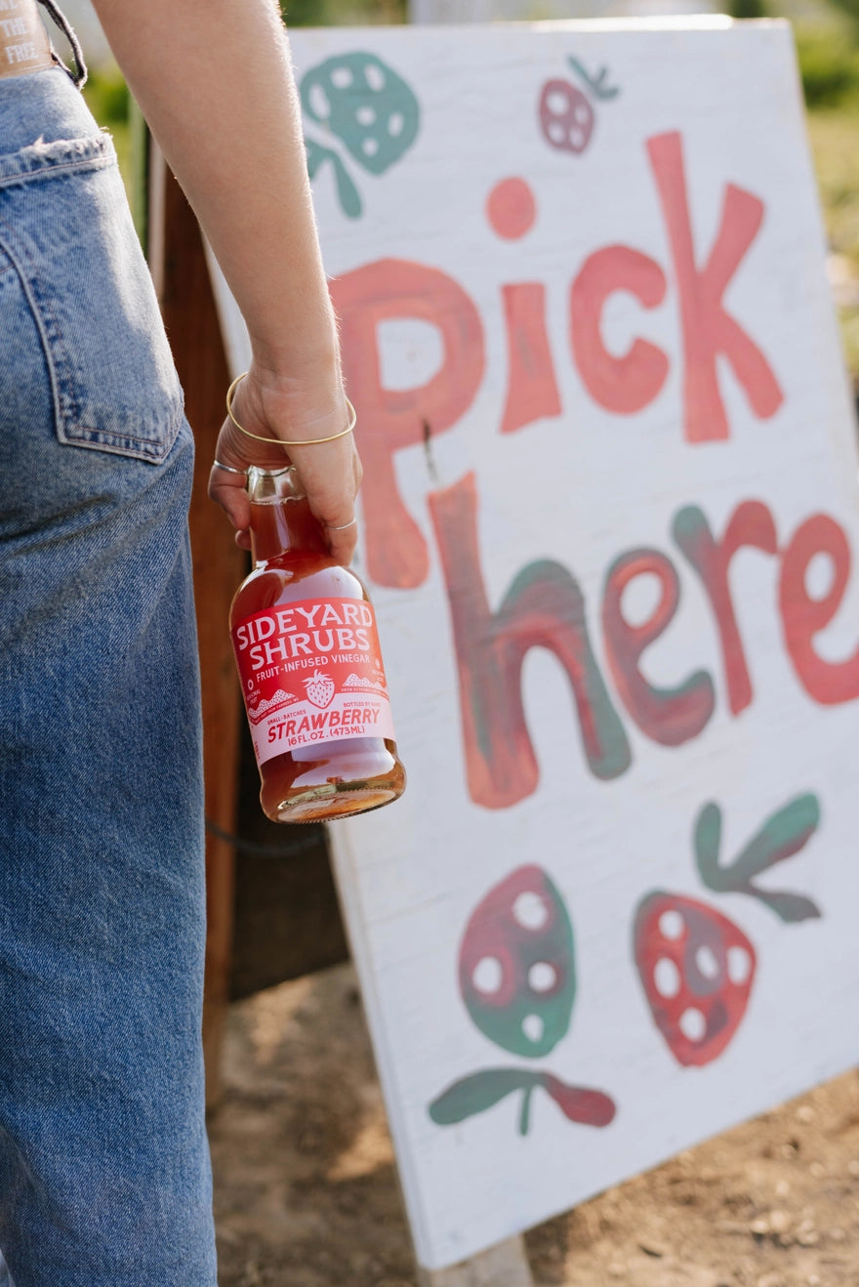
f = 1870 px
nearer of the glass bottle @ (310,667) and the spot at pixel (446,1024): the glass bottle @ (310,667)
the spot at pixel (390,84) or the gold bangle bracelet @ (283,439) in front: the gold bangle bracelet @ (283,439)
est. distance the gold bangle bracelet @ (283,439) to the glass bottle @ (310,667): 0.12 meters
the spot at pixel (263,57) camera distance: 0.87 meters
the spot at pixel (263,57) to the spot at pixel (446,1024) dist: 0.66 meters
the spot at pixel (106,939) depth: 0.93 meters
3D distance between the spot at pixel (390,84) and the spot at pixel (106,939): 0.69 meters
